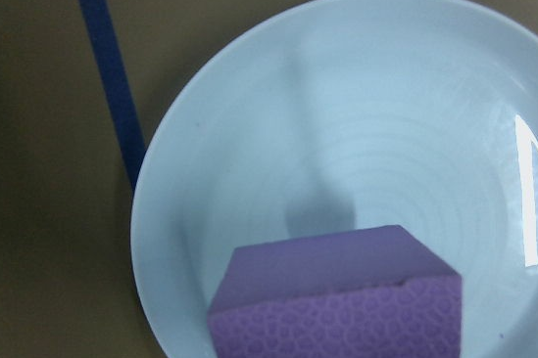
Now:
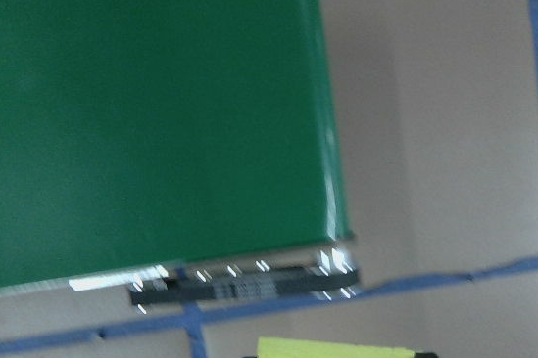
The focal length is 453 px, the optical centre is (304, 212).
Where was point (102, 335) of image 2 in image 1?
out of view
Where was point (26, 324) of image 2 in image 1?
out of view
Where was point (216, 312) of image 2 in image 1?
out of view
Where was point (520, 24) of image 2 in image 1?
out of view
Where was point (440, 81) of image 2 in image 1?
out of view
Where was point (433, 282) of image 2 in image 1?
out of view
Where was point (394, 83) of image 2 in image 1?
out of view
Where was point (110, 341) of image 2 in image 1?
out of view
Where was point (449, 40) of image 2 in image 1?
out of view
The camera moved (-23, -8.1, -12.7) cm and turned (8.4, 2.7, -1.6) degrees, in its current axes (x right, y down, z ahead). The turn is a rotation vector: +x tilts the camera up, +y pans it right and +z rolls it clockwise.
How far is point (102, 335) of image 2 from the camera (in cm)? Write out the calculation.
Match in image 1: out of view, so can't triangulate
Depth by eye ≈ 29.5 cm
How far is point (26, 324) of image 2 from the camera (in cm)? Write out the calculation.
Match in image 1: out of view, so can't triangulate
Depth by eye ≈ 29.0 cm
